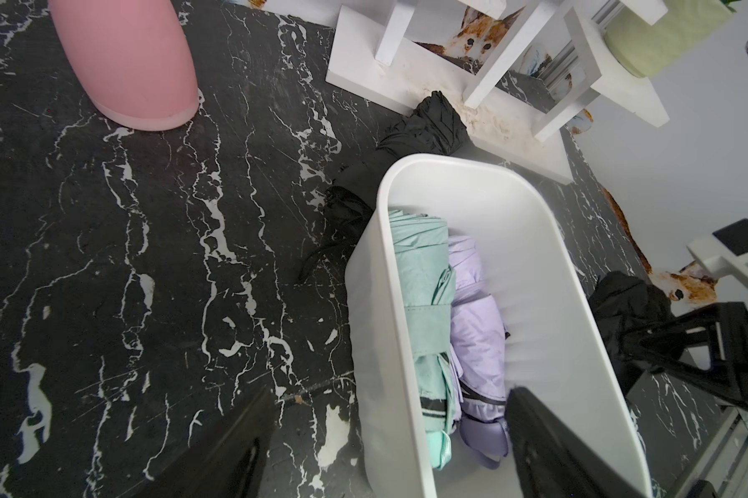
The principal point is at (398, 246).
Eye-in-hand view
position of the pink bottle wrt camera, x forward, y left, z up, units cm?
19.5, 18.7, 13.3
